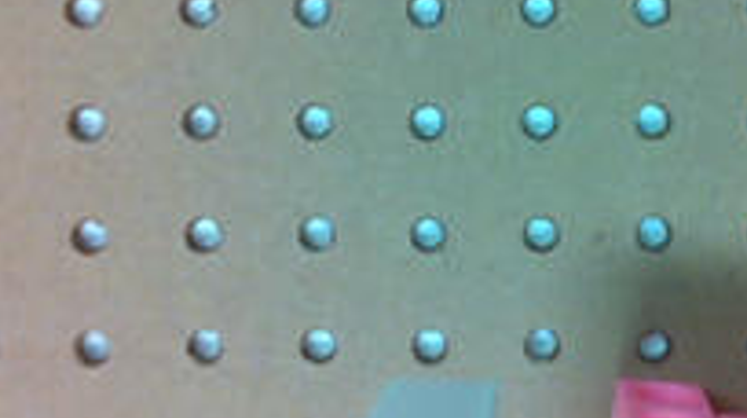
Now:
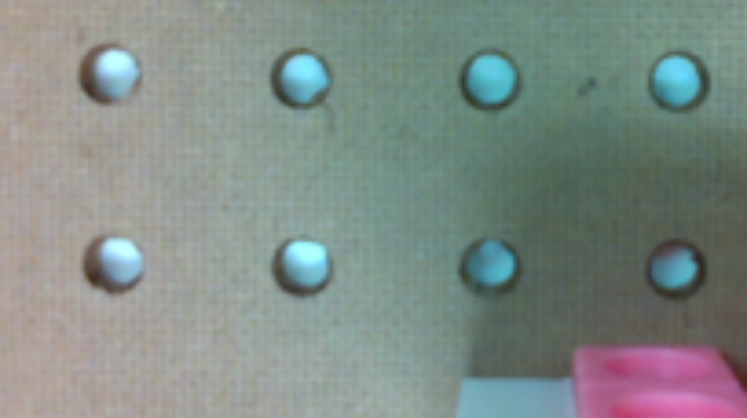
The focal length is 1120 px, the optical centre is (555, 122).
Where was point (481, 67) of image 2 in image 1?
[535, 226]
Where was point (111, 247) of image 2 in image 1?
[316, 334]
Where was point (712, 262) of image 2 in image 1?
[676, 341]
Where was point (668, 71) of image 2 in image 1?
[647, 226]
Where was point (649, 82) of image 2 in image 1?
[636, 233]
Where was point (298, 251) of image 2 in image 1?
[426, 336]
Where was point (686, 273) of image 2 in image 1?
[660, 348]
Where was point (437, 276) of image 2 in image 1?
[510, 351]
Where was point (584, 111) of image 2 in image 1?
[597, 252]
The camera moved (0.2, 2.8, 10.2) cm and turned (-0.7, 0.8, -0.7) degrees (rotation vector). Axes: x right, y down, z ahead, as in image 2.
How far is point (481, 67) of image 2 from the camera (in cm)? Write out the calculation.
Same point in image 1: (535, 226)
Lens distortion: small
Without the rotation = (535, 226) rotated by (0.7, -0.8, 0.7) degrees = (518, 212)
Parallax in y = 212 - 67 = 145 px
Pixels from centre = 212 - 122 = 90 px
Depth = (focal length * move down - pixels from centre * move ahead) / parallax = (1120 * 2.8 - 90 * 10.2) / 145 = (3136 - 918) / 145 = 2218 / 145 = 15.3 cm
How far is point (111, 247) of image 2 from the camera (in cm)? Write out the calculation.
Same point in image 1: (316, 334)
Lens distortion: small
Without the rotation = (316, 334) rotated by (0.7, -0.8, 0.7) degrees = (298, 317)
Parallax in x = 298 - 111 = 187 px
Pixels from centre = 298 - 555 = -257 px
Depth = (focal length * move right - pixels from centre * move ahead) / parallax = (1120 * 0.2 - (-257) * 10.2) / 187 = (224 - (-2621.4)) / 187 = 2845.4 / 187 = 15.2 cm
